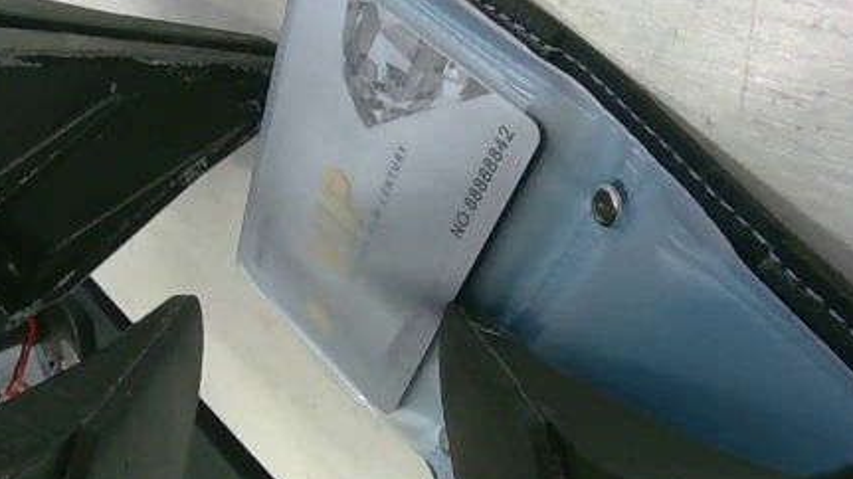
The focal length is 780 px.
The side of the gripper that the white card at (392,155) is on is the right.
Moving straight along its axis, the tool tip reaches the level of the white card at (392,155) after 1.8 cm.
